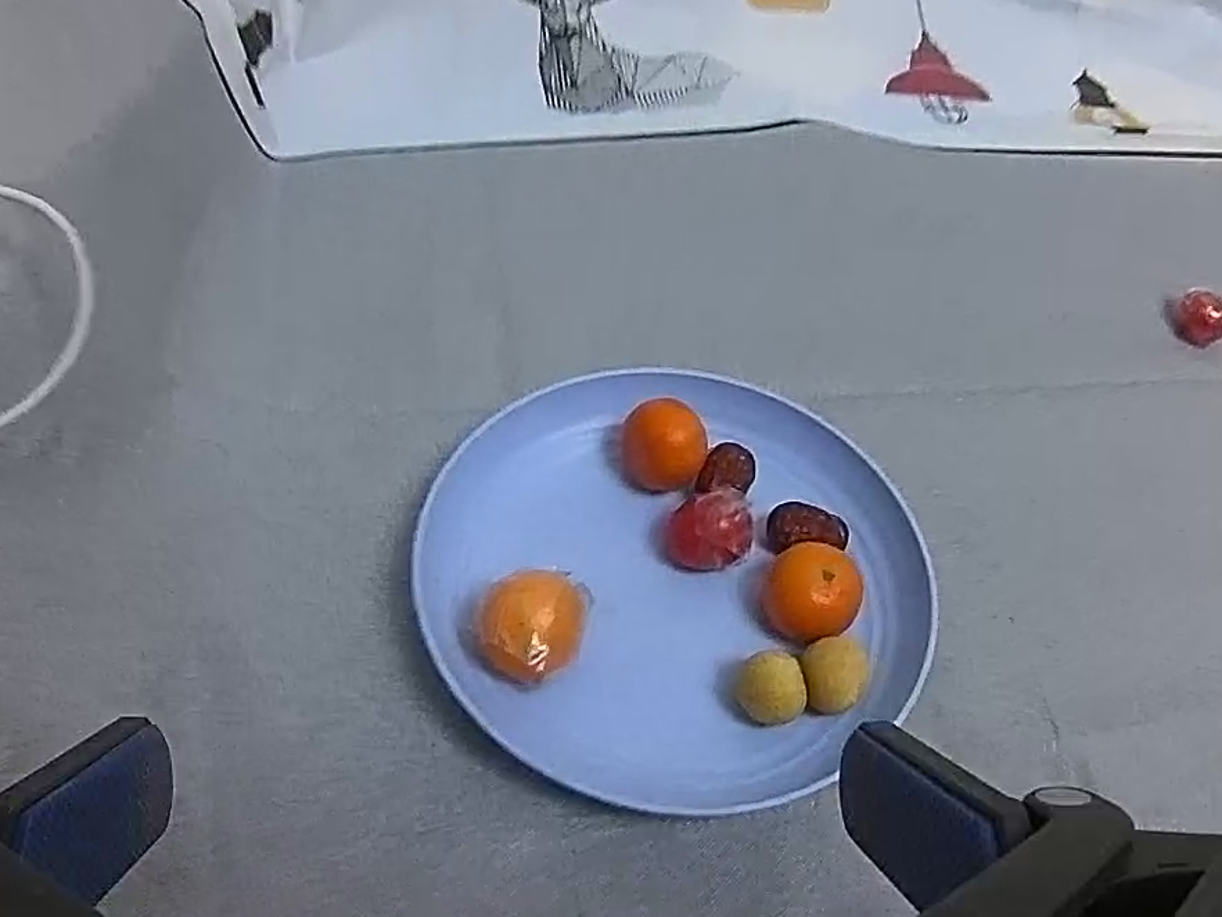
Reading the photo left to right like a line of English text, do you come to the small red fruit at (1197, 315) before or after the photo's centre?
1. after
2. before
1
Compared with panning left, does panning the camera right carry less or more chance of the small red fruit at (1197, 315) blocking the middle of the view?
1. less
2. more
2
